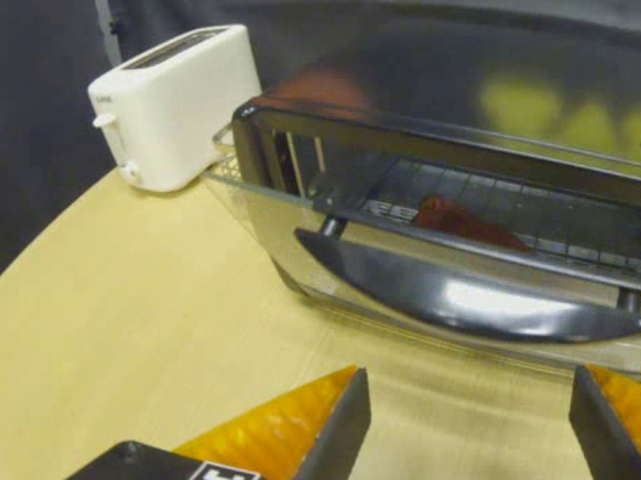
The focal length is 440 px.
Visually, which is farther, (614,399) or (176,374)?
(176,374)

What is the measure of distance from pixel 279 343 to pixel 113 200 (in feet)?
1.217

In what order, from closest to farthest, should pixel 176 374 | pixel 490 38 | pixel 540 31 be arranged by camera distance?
pixel 490 38 → pixel 176 374 → pixel 540 31

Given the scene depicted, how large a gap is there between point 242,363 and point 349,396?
0.221m

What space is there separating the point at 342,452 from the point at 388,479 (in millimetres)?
165

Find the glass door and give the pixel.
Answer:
(493,295)

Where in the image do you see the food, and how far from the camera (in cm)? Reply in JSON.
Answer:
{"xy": [466, 222], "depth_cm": 30.5}

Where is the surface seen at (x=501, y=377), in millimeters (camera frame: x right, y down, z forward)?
(123, 117, 284)

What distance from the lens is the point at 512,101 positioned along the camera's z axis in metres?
0.200

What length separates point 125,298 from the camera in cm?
41.5

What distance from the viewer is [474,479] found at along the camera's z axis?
0.231 metres

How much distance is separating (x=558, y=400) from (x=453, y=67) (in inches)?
10.76

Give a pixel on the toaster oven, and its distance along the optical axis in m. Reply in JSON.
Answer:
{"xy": [547, 241], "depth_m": 0.300}

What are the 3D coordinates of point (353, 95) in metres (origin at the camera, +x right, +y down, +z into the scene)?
(0.014, -0.089, 0.229)

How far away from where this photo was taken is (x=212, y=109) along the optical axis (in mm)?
525

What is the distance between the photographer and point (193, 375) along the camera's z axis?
33.4 cm

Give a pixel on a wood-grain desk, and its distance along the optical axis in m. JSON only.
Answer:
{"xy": [139, 321], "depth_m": 0.389}

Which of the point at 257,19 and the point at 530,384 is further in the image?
the point at 257,19

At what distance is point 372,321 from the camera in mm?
337

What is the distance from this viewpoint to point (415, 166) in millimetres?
402

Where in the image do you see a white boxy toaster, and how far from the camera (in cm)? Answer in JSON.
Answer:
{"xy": [173, 108], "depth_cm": 47.2}

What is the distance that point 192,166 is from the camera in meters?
0.528
